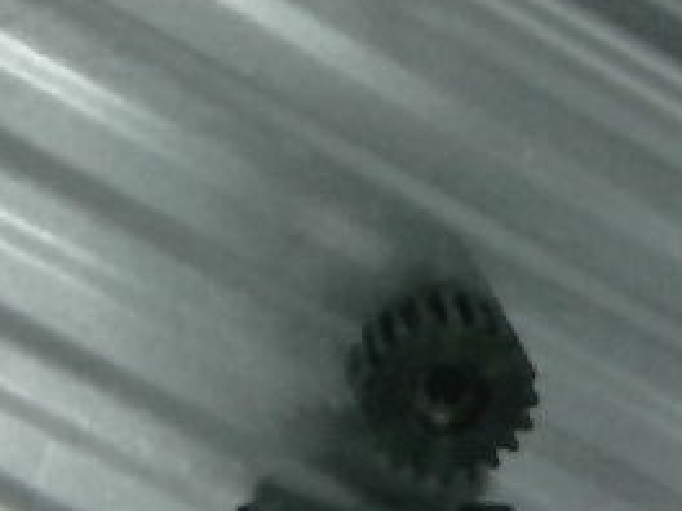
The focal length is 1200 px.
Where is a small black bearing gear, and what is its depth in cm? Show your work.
Pixel: (443, 372)
Edges: (408, 299), (479, 465)
Apparent size = √((479 - 408)² + (465 - 299)²) = 181 px
Real size ≈ 2.1 cm
Depth = focal length × real size / apparent size = 1200 × 2.1 / 181 = 13.9 cm
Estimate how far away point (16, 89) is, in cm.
14.7
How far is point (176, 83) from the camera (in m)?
0.147
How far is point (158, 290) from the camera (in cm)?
15.2
